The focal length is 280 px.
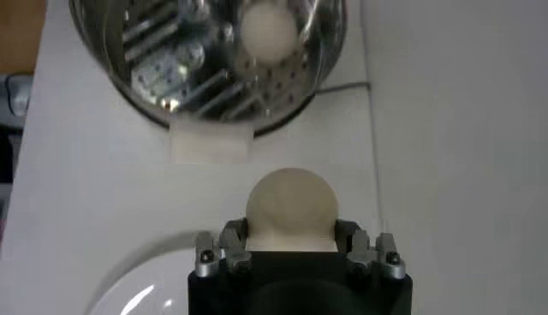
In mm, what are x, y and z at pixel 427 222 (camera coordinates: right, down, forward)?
(222, 93, 410)

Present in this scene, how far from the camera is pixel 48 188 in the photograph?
425 millimetres

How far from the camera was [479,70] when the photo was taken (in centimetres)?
33.6

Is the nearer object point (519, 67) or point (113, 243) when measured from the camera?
point (519, 67)

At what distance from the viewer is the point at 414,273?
43.5cm

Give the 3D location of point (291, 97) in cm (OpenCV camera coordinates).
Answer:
(1.9, -8.2, 37.3)

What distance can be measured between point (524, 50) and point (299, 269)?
32.6cm

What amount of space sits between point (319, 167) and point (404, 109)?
0.175 metres

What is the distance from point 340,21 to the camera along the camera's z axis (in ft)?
1.086

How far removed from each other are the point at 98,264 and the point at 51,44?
0.374m

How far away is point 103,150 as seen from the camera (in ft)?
1.480

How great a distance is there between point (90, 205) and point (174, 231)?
134 mm

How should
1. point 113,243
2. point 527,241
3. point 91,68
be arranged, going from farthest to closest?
point 91,68
point 113,243
point 527,241

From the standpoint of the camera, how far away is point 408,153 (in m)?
0.461

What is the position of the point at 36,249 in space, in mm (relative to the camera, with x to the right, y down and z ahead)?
(-352, 132, 406)

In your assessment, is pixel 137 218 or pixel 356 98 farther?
pixel 356 98

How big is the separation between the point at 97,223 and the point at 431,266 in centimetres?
50.4

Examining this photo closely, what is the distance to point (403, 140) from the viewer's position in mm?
472

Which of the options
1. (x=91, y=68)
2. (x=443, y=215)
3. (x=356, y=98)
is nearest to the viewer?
(x=443, y=215)

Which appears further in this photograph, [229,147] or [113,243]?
[113,243]

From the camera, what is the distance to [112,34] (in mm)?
339

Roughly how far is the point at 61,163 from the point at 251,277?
1.441 feet

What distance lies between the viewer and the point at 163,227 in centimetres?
44.5
